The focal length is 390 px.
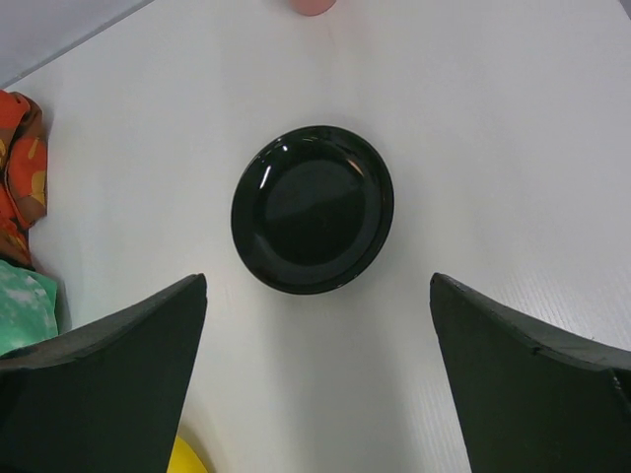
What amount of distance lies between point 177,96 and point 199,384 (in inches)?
12.32

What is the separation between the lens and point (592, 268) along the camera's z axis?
0.266 m

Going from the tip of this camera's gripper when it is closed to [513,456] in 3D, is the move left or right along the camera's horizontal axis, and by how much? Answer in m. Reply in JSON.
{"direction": "right", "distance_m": 0.045}

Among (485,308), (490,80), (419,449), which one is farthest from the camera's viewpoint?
(490,80)

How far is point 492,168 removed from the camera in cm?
30.2

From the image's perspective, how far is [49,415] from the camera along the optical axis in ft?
0.211

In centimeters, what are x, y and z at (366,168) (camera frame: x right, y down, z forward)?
(3.9, -6.0, 32.9)

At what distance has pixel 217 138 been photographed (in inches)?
15.94

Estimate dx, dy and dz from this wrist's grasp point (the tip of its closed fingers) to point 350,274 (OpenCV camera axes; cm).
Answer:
(2.5, 1.1, 15.7)

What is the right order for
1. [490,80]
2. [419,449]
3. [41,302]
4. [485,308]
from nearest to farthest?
[485,308] → [419,449] → [490,80] → [41,302]

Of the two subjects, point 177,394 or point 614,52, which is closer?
point 177,394

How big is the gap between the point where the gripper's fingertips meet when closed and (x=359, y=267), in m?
0.160

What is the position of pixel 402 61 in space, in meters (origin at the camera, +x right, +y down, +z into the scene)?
(0.075, -0.161, 0.348)

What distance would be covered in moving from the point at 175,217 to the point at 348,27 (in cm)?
25.9

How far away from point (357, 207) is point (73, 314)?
34.2 cm

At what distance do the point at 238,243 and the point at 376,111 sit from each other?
0.567 ft

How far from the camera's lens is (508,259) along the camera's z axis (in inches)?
11.26

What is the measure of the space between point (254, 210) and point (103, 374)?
11.16 inches

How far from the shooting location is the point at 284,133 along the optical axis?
0.377 m

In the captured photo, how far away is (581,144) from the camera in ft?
0.932

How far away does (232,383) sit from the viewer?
0.344m

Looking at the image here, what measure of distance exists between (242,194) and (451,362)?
270mm

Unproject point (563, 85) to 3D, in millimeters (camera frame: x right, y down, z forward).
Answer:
(189, -120, 297)

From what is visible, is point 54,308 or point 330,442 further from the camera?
point 54,308

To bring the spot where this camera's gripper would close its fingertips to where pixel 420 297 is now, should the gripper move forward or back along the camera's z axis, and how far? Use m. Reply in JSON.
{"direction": "forward", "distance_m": 0.153}

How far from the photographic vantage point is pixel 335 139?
1.117ft
